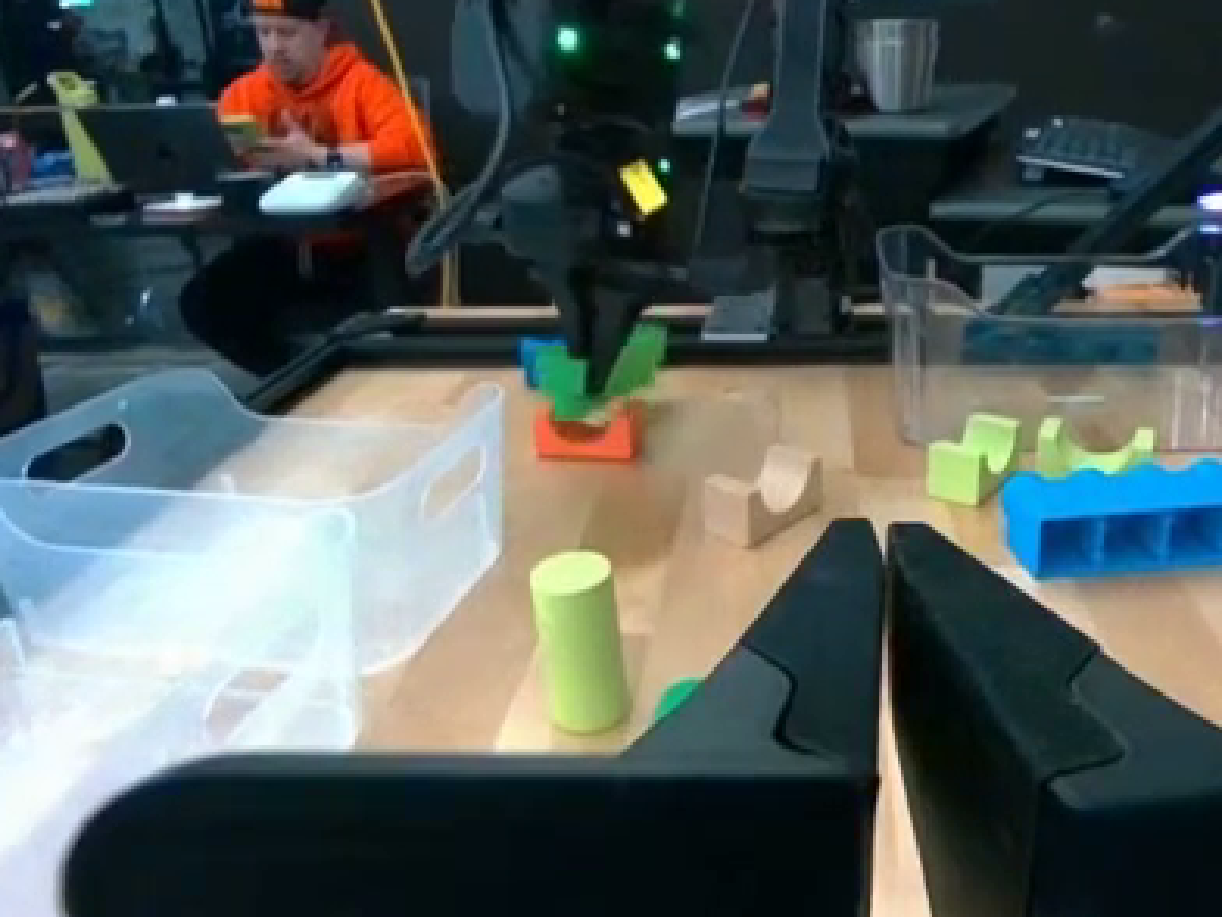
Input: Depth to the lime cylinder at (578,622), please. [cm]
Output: It's roughly 35.6 cm from the lens.
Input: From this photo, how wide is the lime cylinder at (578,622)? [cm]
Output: Best guess: 2.8 cm.
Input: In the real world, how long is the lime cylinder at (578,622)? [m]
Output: It comes to about 0.067 m.
